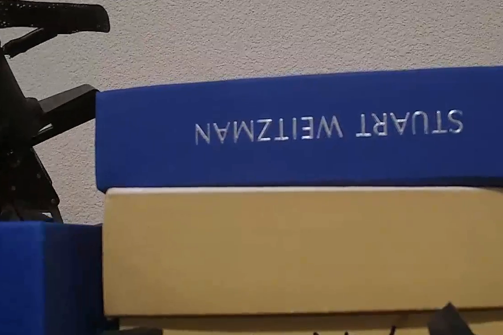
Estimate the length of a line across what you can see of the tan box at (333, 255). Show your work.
True span ≈ 4.4 cm
Opposite edges: (333, 187), (334, 315)
Apparent span = √((334 − 333)² + (315 − 187)²) = 128 px
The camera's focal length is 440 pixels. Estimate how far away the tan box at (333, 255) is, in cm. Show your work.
Depth = focal length × true span / apparent span = 440 × 4.4 / 128 = 15.1 cm
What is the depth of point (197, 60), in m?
0.46
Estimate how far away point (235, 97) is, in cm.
15.6
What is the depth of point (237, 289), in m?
0.15
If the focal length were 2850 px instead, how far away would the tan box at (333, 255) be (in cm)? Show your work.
Depth = focal length × true span / apparent span = 2850 × 4.4 / 128 = 98.0 cm
